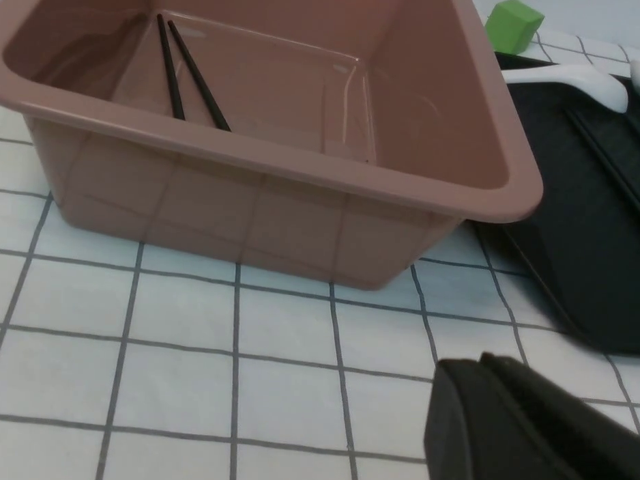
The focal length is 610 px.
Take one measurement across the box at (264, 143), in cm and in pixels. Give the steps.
Actual span ≈ 20.8 cm
Edges: (35, 143), (529, 143)
Apparent span = 529 - 35 = 494 px
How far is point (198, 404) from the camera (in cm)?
24.6
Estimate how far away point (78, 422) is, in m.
0.230
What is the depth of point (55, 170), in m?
0.257
